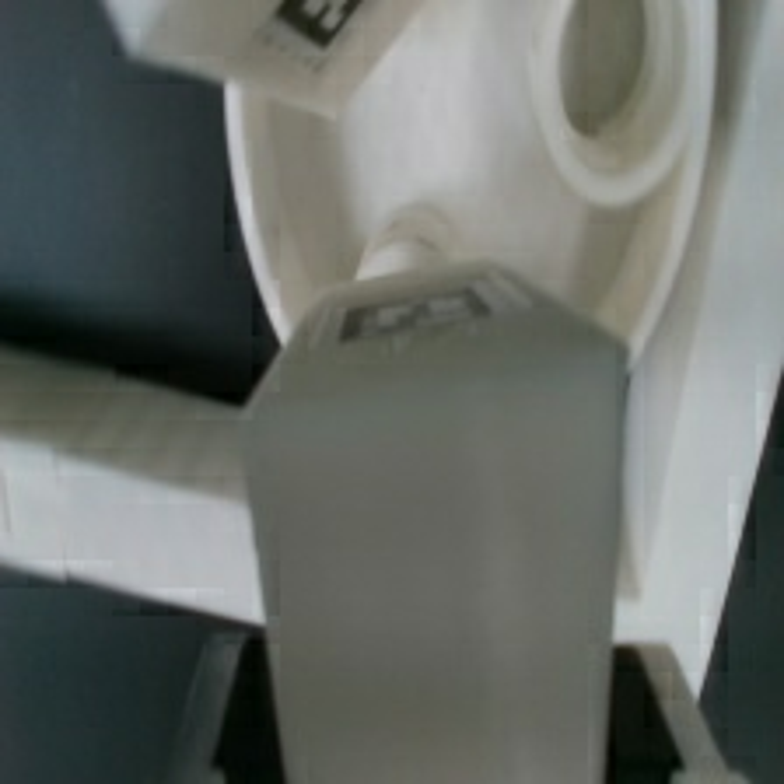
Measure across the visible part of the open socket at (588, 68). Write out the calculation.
Physical size: about 1.8 cm
Endpoints: (561, 68), (638, 68)
Apparent size = 638 - 561 = 77 px
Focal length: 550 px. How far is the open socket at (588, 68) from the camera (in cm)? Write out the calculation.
Distance from the camera = focal length * physical size / apparent size = 550 * 1.8 / 77 = 12.9 cm
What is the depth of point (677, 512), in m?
0.132
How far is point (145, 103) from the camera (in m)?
0.152
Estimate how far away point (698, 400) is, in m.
0.125
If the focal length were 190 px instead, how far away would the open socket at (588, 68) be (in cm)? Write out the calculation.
Distance from the camera = focal length * physical size / apparent size = 190 * 1.8 / 77 = 4.4 cm
